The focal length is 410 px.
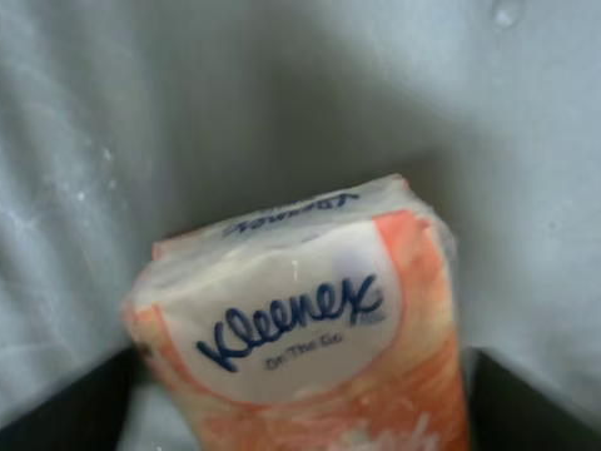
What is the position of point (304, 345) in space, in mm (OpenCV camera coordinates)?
(1, 19, 66)

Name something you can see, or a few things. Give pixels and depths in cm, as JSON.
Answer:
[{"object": "Kleenex pack", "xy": [298, 312], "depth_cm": 6.4}]

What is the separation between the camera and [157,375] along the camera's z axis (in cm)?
6.9

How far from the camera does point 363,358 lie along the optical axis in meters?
0.07

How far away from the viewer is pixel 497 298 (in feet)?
0.34

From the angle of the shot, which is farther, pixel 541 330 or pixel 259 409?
pixel 541 330

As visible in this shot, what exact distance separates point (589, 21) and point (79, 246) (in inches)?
4.46

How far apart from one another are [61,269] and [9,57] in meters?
0.04

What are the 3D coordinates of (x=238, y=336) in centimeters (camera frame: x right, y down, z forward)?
(-1.0, 1.8, 6.5)

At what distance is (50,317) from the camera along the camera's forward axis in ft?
0.30

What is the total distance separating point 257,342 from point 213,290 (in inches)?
0.44

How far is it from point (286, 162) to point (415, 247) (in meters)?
0.03

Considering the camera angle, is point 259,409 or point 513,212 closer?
point 259,409

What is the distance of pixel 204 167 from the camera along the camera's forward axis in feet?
0.27

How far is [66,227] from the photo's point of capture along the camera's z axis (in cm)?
8.3

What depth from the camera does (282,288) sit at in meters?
0.06

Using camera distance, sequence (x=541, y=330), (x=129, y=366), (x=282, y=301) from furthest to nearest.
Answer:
(x=541, y=330)
(x=129, y=366)
(x=282, y=301)

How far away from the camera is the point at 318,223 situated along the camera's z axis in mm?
65
